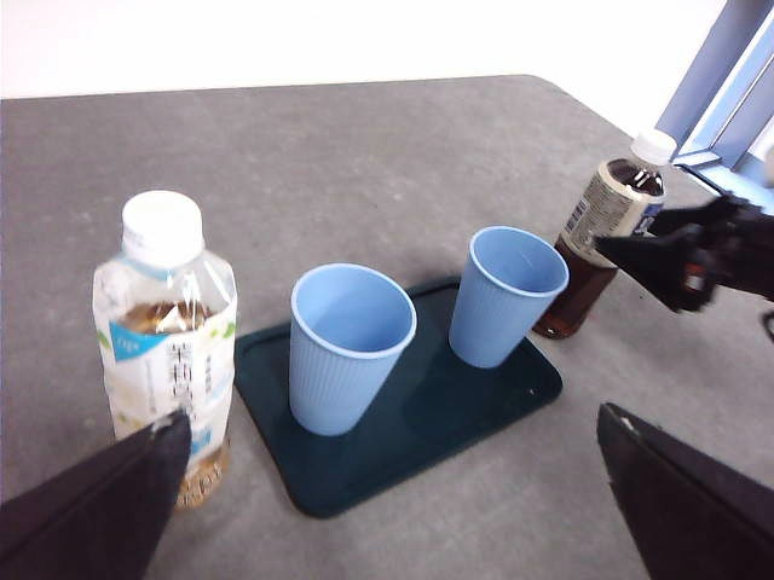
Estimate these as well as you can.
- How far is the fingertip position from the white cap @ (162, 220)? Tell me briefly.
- Distance is 6.1 inches.
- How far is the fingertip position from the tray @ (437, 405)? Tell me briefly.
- Distance is 13.5 inches.
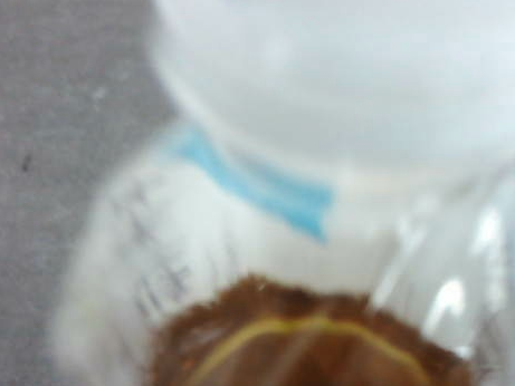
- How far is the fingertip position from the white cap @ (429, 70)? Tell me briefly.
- Distance is 15.1 inches.
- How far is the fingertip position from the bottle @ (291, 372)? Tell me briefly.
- Distance is 1.7 inches.
